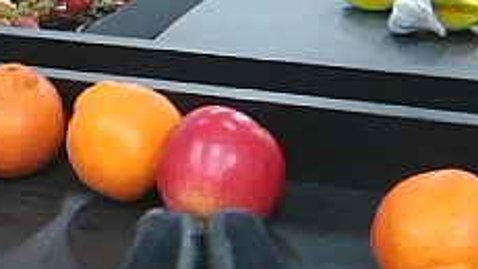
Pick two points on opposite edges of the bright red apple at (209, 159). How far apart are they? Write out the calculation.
Actual size ≈ 9.2 cm
Endpoints: (160, 158), (284, 162)
Size in the image = sqrt((284 - 160)^2 + (162 - 158)^2) = 124 px
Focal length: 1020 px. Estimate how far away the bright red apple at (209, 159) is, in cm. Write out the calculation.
Distance = focal length * actual size / size in the image = 1020 * 9.2 / 124 = 75.7 cm
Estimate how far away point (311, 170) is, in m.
0.858
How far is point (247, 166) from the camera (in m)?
0.737
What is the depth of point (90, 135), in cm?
80.6
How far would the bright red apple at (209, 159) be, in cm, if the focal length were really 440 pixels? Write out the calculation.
Distance = focal length * actual size / size in the image = 440 * 9.2 / 124 = 32.6 cm
